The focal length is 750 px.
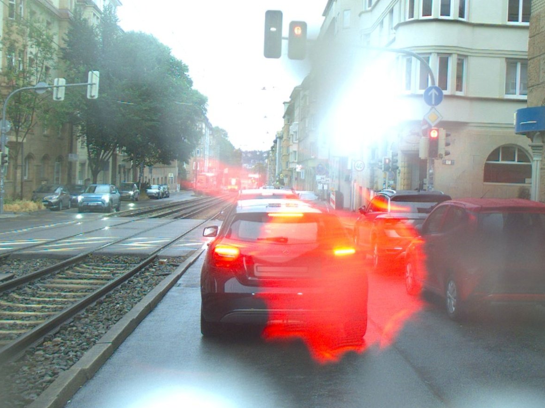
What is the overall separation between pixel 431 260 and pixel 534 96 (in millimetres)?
10243

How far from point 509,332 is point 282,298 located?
3.10m

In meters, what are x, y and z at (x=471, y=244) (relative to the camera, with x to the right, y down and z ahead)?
(2.43, 0.47, 9.17)

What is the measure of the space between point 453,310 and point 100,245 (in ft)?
37.9

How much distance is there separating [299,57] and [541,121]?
714 centimetres

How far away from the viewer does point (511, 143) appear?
114ft

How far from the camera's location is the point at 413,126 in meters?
34.7

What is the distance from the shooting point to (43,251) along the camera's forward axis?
1670 cm

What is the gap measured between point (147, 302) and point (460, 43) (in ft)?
89.3

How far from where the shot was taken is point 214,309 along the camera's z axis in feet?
24.7

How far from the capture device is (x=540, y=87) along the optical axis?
18653 mm

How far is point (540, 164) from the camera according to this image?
18.4 m

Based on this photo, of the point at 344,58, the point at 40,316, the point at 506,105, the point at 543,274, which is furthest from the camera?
the point at 344,58

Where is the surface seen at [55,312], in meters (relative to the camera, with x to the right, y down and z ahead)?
(-2.82, 1.35, 9.87)

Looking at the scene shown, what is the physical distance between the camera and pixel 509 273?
898 cm

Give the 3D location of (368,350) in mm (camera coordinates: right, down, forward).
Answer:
(952, 1380, 7468)

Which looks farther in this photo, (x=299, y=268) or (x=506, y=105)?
(x=506, y=105)

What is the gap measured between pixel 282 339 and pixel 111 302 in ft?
12.4

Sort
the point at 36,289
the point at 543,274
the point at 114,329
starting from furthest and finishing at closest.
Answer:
the point at 36,289, the point at 543,274, the point at 114,329

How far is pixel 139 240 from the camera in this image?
69.2ft

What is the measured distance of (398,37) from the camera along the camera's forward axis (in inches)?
1392

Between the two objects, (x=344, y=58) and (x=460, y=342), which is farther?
(x=344, y=58)

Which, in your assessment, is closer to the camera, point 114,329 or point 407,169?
point 114,329
